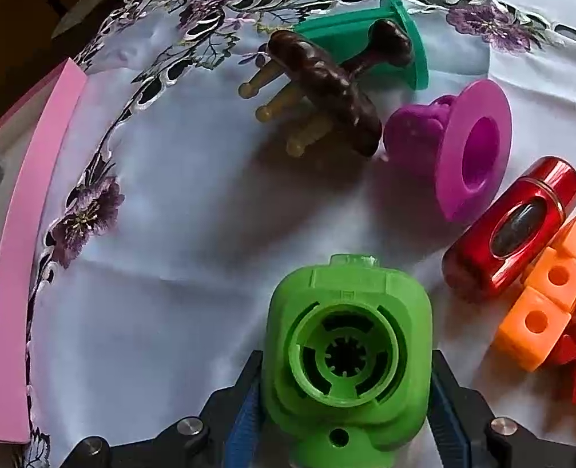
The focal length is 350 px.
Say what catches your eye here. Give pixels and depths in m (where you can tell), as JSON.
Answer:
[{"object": "flowered tablecloth", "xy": [170, 266], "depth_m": 0.156}, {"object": "box", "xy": [14, 254]}, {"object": "green plug adapter", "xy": [348, 352], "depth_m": 0.091}, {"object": "purple flanged cup", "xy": [468, 146]}, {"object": "red capsule-shaped case", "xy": [513, 231], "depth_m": 0.103}]

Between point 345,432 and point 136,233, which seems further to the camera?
point 136,233

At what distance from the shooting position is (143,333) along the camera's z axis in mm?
145

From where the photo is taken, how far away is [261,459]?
0.11 metres

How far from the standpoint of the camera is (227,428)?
0.08m

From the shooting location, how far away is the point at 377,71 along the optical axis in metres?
0.17

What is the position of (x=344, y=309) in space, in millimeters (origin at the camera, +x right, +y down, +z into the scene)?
(14, 19, 87)

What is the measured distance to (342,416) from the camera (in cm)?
8.2

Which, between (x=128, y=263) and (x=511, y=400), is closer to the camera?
(x=511, y=400)

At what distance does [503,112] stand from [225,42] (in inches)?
7.62

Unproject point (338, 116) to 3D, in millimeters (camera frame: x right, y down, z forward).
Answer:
(17, -42, 118)

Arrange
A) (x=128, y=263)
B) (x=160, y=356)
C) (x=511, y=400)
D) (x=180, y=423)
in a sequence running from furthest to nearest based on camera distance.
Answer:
(x=128, y=263), (x=160, y=356), (x=511, y=400), (x=180, y=423)

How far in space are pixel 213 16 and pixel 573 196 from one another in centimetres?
28.4

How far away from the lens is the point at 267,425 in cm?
11.6

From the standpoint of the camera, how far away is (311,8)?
0.721 ft

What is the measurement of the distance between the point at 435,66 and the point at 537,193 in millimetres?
105

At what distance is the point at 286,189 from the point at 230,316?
0.198 ft

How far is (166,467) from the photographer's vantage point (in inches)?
2.38
